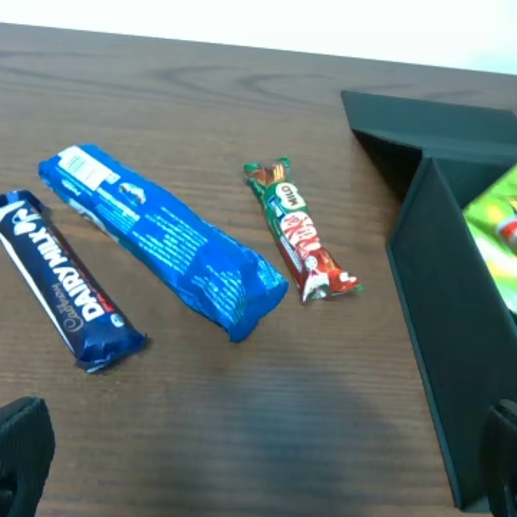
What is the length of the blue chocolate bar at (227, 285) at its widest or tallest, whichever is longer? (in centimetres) 16.8 centimetres.
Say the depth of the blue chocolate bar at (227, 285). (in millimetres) 255 millimetres.
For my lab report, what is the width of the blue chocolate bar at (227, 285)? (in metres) 0.042 metres.
